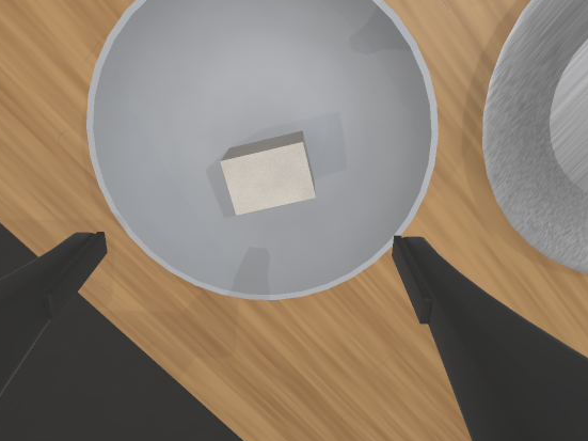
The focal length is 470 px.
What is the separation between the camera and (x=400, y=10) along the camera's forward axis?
0.244m

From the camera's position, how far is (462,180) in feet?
0.905

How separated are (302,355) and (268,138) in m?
0.149

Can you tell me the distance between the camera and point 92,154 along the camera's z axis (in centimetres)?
22.0

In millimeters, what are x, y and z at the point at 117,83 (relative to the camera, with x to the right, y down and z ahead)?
(-83, -64, 221)

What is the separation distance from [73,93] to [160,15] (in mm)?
83

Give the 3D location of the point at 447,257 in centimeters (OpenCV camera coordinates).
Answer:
(9.5, 2.3, 29.3)

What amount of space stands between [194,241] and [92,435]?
1.236 m

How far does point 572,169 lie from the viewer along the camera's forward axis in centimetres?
26.8

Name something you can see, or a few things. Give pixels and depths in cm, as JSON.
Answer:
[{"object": "block", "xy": [269, 173], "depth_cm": 23.7}, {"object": "bowl", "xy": [252, 83], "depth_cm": 25.4}]

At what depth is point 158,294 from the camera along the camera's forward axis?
0.305 m

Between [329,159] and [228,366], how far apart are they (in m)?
0.159

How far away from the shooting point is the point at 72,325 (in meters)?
1.135

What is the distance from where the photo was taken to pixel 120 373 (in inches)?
46.54

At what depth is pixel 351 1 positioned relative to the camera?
0.677ft

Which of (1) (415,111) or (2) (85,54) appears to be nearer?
(1) (415,111)
